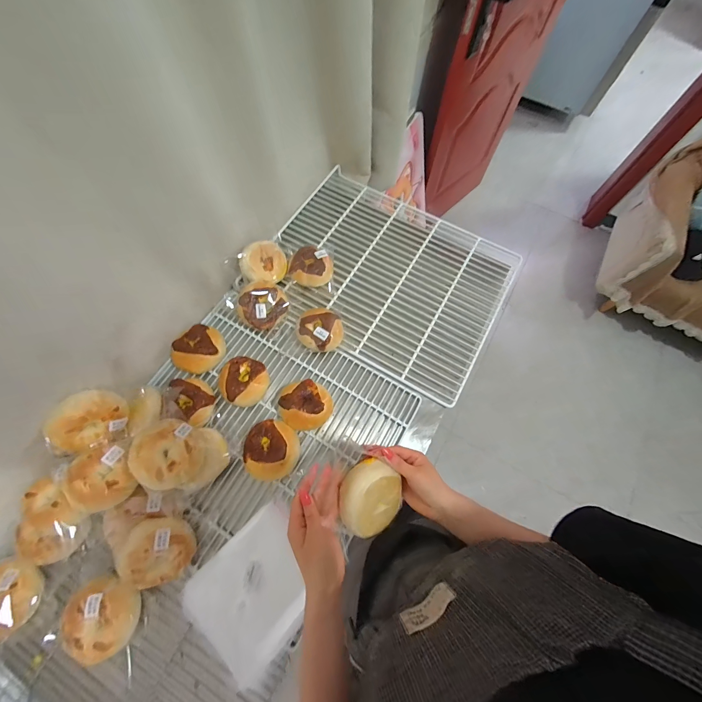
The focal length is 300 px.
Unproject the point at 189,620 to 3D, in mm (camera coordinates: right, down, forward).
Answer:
(-265, 444, 498)

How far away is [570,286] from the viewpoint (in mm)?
1602

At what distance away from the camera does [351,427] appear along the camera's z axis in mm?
641

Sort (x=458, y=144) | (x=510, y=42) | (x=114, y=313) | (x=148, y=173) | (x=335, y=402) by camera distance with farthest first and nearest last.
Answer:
1. (x=458, y=144)
2. (x=510, y=42)
3. (x=335, y=402)
4. (x=114, y=313)
5. (x=148, y=173)

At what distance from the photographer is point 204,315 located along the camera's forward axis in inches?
27.53

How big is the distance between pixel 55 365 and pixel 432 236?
0.823 metres

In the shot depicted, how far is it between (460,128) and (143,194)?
127.9 centimetres

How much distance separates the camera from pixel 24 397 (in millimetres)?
427

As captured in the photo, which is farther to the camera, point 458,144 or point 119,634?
point 458,144

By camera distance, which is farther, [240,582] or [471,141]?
[471,141]

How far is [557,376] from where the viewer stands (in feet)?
4.894

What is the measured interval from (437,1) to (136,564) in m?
1.533

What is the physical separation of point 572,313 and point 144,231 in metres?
1.835

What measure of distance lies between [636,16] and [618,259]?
1079 mm

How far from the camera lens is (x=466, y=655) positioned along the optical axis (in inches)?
9.16

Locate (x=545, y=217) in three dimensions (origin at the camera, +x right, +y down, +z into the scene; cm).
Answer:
(110.2, -76.0, 171.8)

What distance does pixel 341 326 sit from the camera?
0.685 m

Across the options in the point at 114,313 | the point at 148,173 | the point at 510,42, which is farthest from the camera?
the point at 510,42

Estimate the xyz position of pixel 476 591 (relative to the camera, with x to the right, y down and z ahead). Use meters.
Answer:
(0.120, 0.230, 0.289)

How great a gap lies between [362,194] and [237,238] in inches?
15.12

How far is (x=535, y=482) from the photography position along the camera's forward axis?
1.233 meters

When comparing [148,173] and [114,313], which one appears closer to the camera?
[148,173]

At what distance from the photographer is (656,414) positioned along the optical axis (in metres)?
1.364
